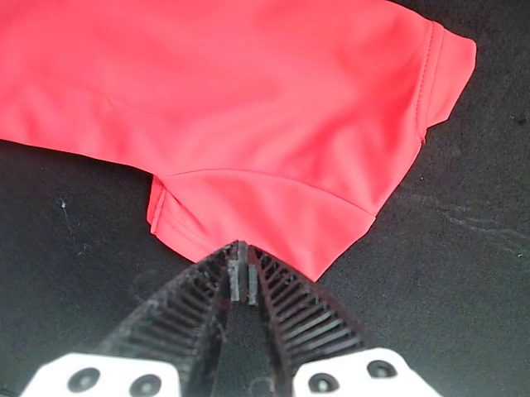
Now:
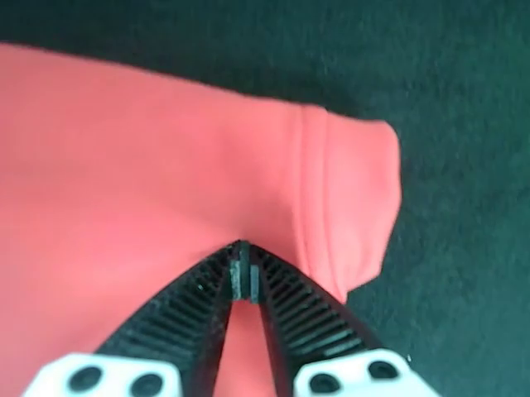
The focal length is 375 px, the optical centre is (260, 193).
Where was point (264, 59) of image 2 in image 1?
out of view
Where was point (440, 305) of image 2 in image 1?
[443, 161]
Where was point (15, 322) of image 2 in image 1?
[200, 103]
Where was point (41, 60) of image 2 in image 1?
out of view
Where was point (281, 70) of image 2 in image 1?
out of view
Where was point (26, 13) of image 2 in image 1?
out of view
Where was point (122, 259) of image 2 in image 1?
[279, 78]
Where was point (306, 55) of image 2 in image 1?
out of view
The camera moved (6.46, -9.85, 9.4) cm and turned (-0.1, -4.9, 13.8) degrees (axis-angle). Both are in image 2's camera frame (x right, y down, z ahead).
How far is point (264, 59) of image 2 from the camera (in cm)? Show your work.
Match in image 1: out of view, so can't triangulate
Depth by eye ≈ 13.2 cm
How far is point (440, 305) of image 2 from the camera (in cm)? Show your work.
Match in image 1: (443, 161)
Lens distortion: small
Without the rotation = (443, 161) rotated by (0.1, 4.9, -13.8) degrees = (470, 110)
Shift in y = 110 - 305 = -195 px
Pixels from centre = 110 - 193 = -83 px
Depth = (focal length × move down - pixels from centre × move ahead) / shift = (375 × (-9.85) - (-83) × 9.4) / (-195) = (-3693.75 - (-780.2)) / (-195) = -2913.55 / (-195) = 14.9 cm
